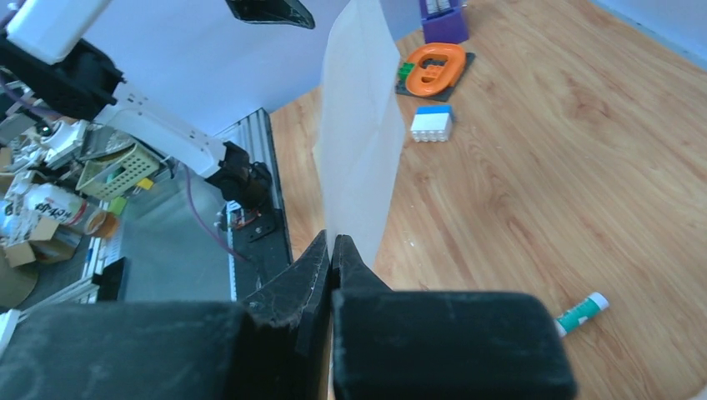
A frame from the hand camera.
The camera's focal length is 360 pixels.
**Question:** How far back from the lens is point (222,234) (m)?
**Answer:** I'd estimate 0.77 metres.

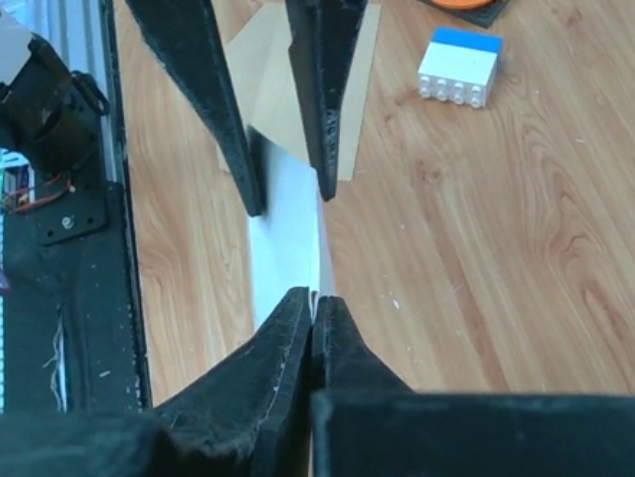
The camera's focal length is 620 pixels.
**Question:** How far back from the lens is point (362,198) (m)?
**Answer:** I'd estimate 0.55 metres.

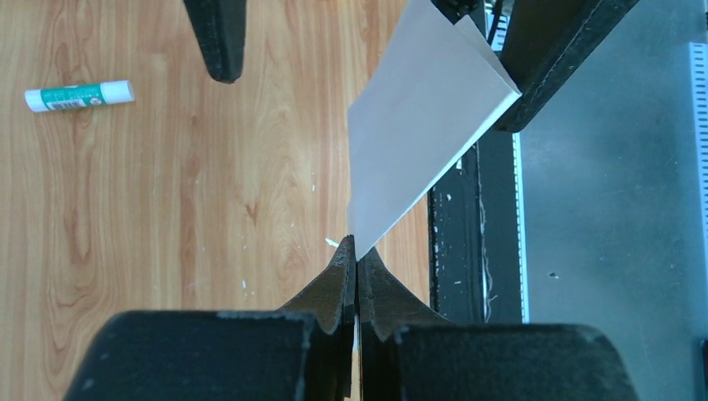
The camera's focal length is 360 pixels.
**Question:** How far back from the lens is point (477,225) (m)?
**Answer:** I'd estimate 0.45 metres.

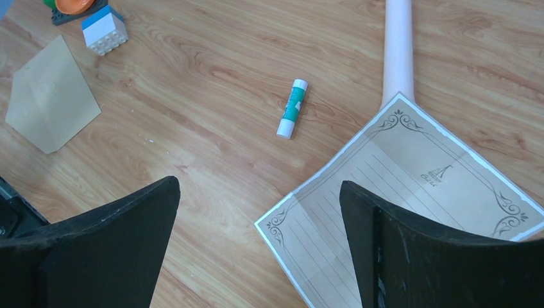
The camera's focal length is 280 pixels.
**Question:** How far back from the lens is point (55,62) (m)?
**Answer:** I'd estimate 0.54 metres.

